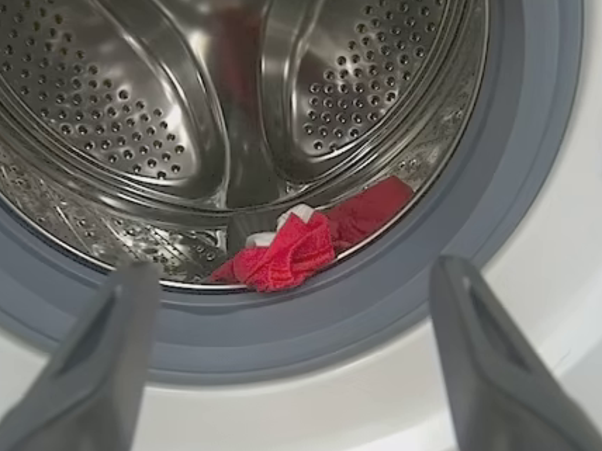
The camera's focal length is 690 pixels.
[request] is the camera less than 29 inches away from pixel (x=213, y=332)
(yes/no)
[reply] Yes
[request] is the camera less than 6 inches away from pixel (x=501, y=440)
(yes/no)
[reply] Yes
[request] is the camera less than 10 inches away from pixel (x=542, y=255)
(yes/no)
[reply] No
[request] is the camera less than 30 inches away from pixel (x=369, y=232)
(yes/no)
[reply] Yes
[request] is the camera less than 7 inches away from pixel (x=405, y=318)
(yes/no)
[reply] No
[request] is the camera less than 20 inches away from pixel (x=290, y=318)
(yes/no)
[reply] Yes
